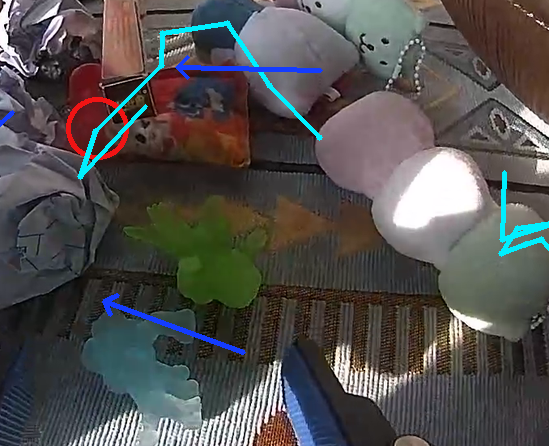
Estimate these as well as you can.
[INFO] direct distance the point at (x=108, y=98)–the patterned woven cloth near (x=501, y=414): 18.3 cm
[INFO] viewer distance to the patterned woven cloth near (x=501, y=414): 15.5 cm
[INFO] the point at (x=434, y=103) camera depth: 24.5 cm
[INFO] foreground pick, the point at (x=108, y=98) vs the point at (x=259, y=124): the point at (x=108, y=98)
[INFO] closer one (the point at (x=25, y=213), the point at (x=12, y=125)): the point at (x=25, y=213)
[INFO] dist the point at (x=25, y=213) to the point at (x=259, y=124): 11.8 cm
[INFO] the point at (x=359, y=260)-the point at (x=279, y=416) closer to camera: the point at (x=279, y=416)
